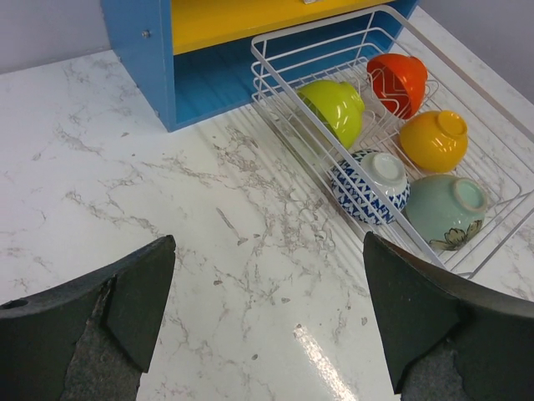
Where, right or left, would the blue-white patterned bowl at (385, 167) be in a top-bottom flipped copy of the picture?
right
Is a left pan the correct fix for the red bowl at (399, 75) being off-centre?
no
